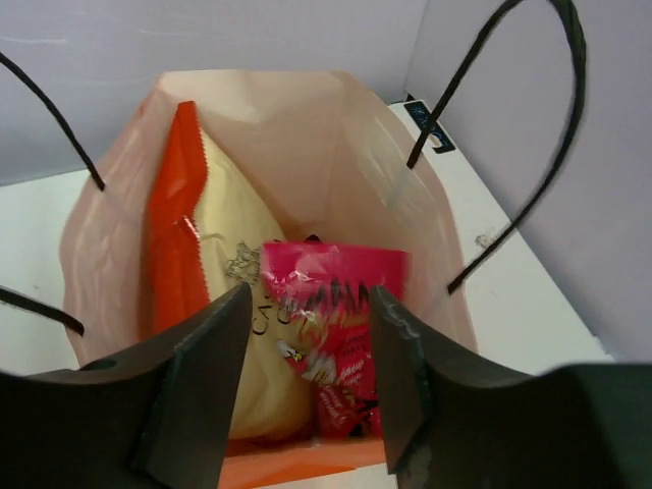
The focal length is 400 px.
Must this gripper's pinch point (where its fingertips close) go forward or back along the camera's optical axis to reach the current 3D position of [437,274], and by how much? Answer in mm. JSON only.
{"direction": "forward", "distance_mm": 41}

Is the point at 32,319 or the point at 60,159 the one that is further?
the point at 60,159

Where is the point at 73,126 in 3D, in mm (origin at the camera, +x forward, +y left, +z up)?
(506, 324, 159)

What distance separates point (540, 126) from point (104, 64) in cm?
50.9

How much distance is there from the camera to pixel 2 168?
514 mm

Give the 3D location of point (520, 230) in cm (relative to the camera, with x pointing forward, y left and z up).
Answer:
(52.4, -25.6, 2.6)

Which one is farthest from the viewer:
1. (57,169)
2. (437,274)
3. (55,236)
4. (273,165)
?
(57,169)

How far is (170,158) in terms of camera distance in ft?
0.750

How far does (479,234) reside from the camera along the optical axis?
1.665 ft

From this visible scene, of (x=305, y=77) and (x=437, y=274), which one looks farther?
(x=305, y=77)

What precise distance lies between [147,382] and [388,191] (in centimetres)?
20.0

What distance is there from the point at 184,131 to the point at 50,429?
21.1 centimetres

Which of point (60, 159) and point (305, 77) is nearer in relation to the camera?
point (305, 77)

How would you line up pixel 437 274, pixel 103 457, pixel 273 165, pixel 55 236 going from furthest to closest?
pixel 55 236, pixel 273 165, pixel 437 274, pixel 103 457

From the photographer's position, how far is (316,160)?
0.296 m

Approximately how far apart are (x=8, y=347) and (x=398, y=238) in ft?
1.335

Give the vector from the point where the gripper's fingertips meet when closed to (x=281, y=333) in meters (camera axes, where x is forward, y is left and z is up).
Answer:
(0.072, 0.018, -0.029)

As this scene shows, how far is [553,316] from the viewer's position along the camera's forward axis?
1.513 feet

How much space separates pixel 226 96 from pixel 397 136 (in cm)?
10.4

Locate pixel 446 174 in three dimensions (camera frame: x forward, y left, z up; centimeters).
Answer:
(55.7, -16.8, 10.6)

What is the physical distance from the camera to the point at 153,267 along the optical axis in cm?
20.4

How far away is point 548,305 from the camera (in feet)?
1.537

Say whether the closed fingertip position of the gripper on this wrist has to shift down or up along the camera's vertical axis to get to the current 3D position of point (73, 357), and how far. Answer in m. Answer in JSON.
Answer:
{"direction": "down", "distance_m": 0.090}

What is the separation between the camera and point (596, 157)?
40.1 cm

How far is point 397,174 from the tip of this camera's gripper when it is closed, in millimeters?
111

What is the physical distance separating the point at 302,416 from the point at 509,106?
0.440 m

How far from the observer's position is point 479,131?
1.790 feet
